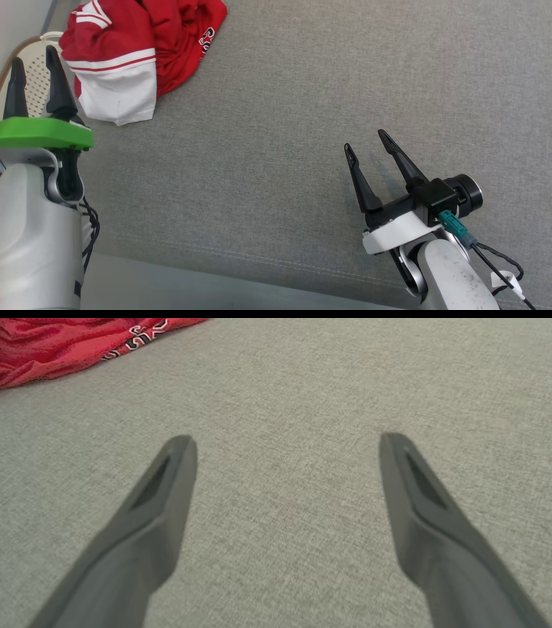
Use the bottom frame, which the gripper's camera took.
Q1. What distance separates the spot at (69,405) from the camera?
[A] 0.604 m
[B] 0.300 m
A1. [B] 0.300 m

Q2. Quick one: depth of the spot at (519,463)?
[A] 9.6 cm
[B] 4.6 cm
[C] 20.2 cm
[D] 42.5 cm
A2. [C] 20.2 cm

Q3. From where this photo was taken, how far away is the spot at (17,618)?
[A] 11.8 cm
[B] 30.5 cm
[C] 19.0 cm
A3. [C] 19.0 cm

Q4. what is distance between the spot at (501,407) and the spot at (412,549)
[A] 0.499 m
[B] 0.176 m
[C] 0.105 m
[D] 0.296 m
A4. [B] 0.176 m

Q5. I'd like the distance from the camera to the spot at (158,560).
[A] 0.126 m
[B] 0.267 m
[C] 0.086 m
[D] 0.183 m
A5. [C] 0.086 m

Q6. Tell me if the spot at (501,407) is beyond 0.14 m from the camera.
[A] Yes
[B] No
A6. [A] Yes

